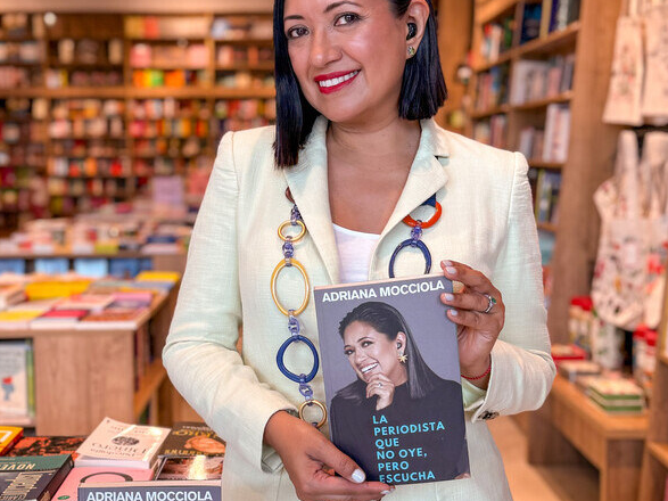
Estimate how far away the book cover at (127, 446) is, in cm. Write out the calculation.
Endpoints: (74, 465), (169, 428)
True span ≈ 21.6 cm
Span in pixels = sqrt((169 - 74)^2 + (465 - 428)^2) = 102 px
Focal length ≈ 860 px
Depth = focal length * true span / span in pixels = 860 * 21.6 / 102 = 182.1 cm
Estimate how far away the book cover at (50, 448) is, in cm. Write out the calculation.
Endpoints: (12, 447), (80, 444)
True span ≈ 15.5 cm
Span in pixels = sqrt((80 - 12)^2 + (447 - 444)^2) = 68 px
Depth = focal length * true span / span in pixels = 860 * 15.5 / 68 = 196.0 cm
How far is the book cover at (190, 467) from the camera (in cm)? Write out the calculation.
Endpoints: (160, 467), (222, 467)
True span ≈ 12.2 cm
Span in pixels = 222 - 160 = 62 px
Depth = focal length * true span / span in pixels = 860 * 12.2 / 62 = 169.2 cm
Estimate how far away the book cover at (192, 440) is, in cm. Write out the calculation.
Endpoints: (159, 449), (225, 449)
True span ≈ 14.3 cm
Span in pixels = 225 - 159 = 66 px
Depth = focal length * true span / span in pixels = 860 * 14.3 / 66 = 186.3 cm
